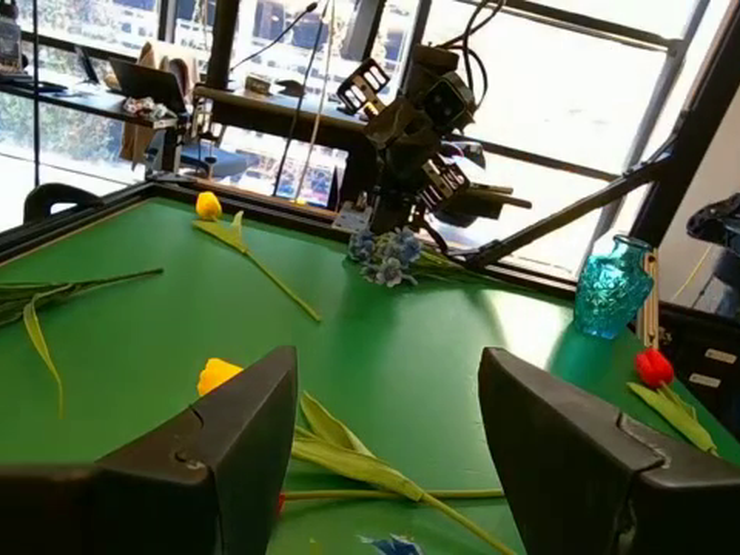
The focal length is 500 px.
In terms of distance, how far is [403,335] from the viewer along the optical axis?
521 mm

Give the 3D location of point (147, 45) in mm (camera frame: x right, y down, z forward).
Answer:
(-1283, -1335, 2805)

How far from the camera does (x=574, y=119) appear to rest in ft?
11.54

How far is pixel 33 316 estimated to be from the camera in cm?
36.3

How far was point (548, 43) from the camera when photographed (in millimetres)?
3356

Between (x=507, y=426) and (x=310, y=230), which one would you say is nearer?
(x=507, y=426)

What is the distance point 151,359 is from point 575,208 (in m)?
0.61

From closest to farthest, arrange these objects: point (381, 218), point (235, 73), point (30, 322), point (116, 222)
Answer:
point (30, 322) < point (116, 222) < point (381, 218) < point (235, 73)

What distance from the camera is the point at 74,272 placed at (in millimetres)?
468

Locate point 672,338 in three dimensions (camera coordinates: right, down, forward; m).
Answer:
(0.466, 0.094, 0.786)

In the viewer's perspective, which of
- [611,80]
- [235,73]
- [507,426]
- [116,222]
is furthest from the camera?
[611,80]

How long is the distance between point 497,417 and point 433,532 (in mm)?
224

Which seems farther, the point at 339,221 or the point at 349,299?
the point at 339,221

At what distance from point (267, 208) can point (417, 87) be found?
12.36 inches

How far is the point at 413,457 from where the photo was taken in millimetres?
353

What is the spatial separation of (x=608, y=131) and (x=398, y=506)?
3795 millimetres

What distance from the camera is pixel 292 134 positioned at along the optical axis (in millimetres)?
1066

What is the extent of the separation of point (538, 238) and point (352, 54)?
2.107 ft

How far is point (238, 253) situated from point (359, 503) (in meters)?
0.39

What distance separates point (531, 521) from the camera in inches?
3.61

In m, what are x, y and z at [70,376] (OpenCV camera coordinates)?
(-0.209, 0.069, 0.335)

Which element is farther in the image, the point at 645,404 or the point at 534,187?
the point at 534,187

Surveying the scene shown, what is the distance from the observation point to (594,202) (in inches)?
28.81
